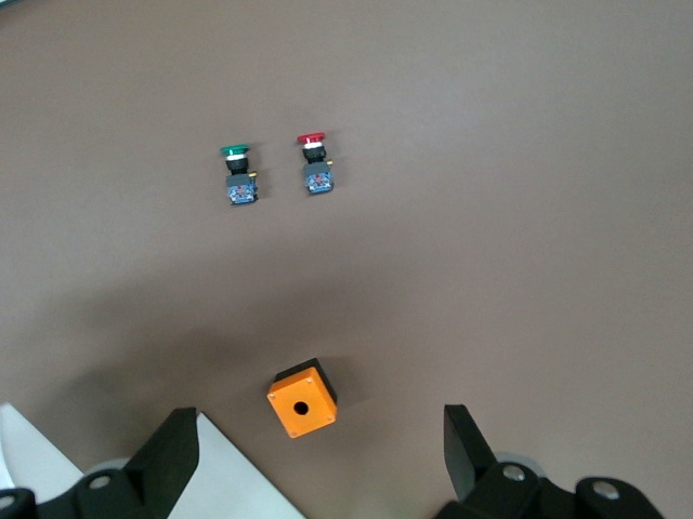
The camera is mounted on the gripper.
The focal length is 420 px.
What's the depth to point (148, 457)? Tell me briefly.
Point (148, 457) sits about 0.116 m away.

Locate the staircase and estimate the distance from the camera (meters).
I can't answer that: there isn't a staircase in the photo.

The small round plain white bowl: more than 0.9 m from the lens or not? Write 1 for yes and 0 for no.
I don't see any small round plain white bowl in this image.

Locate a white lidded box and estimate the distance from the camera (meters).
I can't find the white lidded box in this picture.

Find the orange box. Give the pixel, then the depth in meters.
(302, 398), 0.590 m

